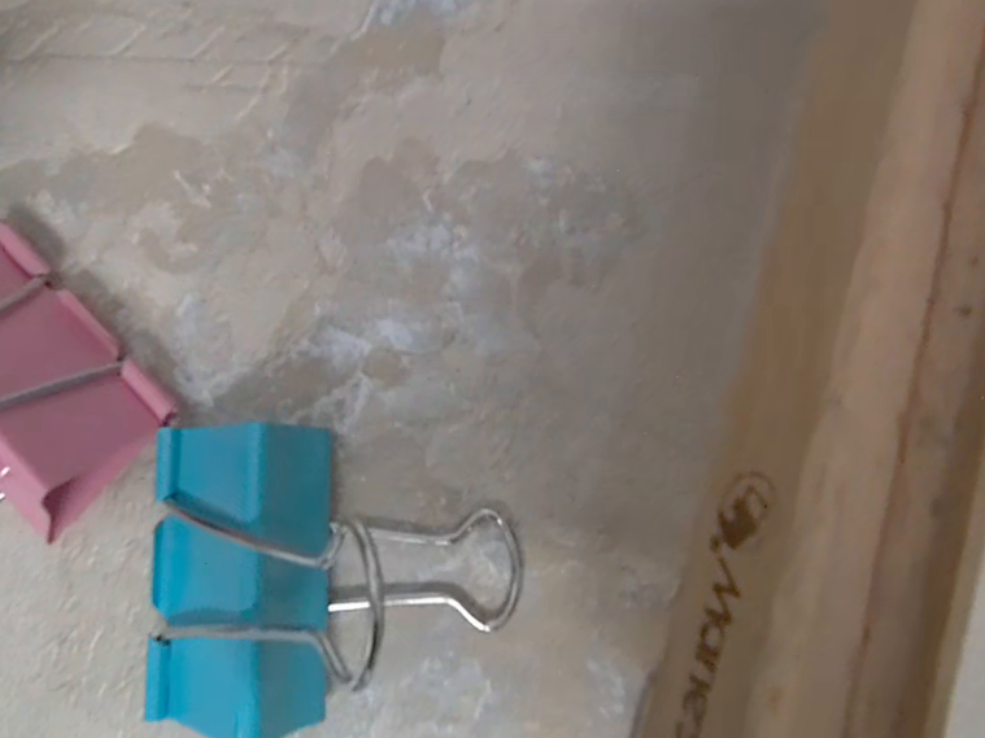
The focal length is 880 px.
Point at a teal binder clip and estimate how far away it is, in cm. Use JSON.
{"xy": [249, 659], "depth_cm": 14.7}
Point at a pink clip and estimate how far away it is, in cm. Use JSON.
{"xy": [68, 437], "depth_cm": 15.9}
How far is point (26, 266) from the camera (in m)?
0.17
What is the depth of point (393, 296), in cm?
17.9
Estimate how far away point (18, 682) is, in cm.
17.2
